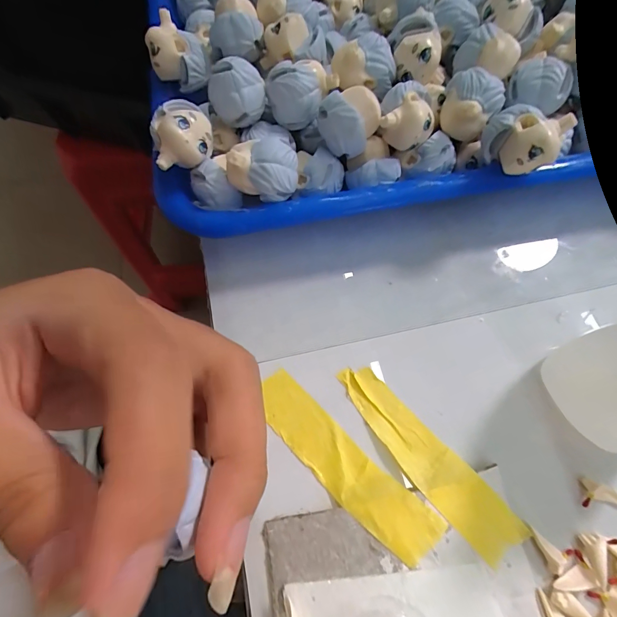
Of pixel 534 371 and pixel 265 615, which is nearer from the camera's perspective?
pixel 265 615

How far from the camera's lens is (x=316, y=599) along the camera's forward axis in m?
0.115

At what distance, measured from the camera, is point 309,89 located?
0.455 feet

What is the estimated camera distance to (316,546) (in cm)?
12.2

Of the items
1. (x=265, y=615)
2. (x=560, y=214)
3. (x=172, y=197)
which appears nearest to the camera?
(x=265, y=615)

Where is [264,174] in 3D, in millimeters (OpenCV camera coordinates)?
(-17, -51, 132)

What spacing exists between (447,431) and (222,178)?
0.449 feet

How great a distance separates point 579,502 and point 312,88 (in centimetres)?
19.0

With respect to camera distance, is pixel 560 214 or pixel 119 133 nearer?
pixel 560 214

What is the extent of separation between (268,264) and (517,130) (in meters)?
0.111

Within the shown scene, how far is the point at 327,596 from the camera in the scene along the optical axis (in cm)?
11.5

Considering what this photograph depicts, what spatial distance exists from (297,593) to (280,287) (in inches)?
4.50

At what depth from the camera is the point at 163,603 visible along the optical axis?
249 millimetres

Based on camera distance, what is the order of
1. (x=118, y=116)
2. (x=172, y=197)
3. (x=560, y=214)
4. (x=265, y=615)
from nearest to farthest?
(x=265, y=615) < (x=172, y=197) < (x=560, y=214) < (x=118, y=116)

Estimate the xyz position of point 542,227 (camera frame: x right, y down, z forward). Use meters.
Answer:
(0.115, -0.040, 0.169)

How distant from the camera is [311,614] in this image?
0.372 ft

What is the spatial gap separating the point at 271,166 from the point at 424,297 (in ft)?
0.287

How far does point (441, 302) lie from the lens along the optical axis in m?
0.157

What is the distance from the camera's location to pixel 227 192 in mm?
142

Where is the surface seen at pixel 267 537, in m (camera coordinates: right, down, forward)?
(-0.015, 0.083, 0.125)

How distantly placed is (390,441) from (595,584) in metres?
0.079

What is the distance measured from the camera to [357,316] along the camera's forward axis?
6.10 inches

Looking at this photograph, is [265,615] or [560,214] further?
[560,214]
